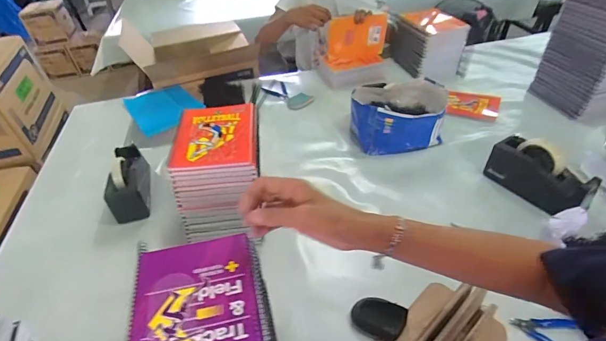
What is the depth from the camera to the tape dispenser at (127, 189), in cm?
87.4
